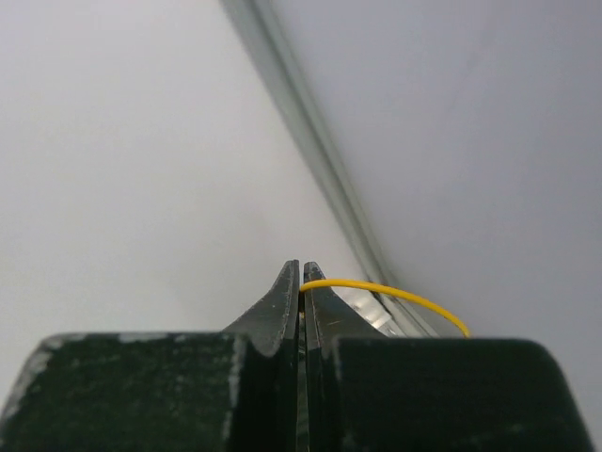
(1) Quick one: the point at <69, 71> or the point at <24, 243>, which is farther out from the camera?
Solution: point at <24, 243>
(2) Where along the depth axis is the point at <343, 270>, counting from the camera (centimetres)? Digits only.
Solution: 55.0
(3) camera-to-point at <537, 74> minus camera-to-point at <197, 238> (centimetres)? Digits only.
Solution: -28.5
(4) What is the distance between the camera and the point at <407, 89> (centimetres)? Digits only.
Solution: 20.8
